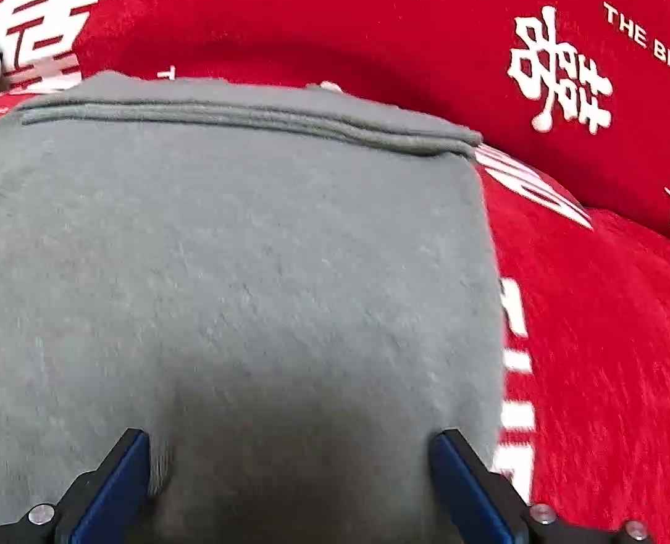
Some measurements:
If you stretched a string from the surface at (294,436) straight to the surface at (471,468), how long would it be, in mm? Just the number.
51

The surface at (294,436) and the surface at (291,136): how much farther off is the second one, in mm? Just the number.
134

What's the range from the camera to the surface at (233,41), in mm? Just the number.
447

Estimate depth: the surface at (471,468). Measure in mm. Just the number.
85

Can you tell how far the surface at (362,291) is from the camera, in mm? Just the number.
139

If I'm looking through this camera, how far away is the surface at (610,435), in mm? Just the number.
124

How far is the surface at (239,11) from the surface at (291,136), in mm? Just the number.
344

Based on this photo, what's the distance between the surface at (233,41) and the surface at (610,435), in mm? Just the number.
567

